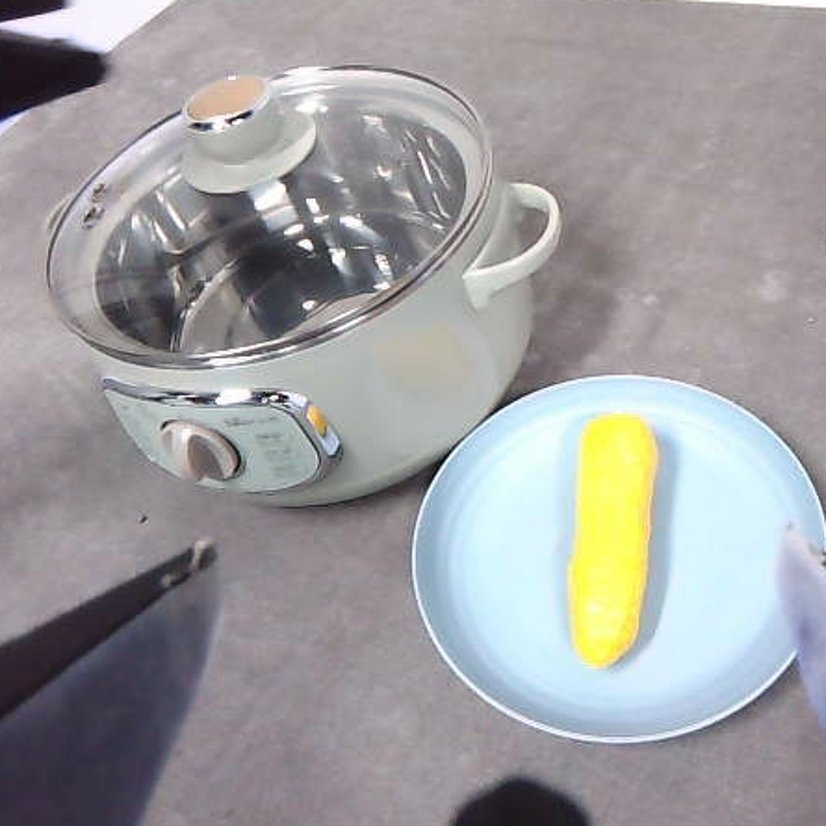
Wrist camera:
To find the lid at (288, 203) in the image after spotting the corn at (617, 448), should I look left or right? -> left
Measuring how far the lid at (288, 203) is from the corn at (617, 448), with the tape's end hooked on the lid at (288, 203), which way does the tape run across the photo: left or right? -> right
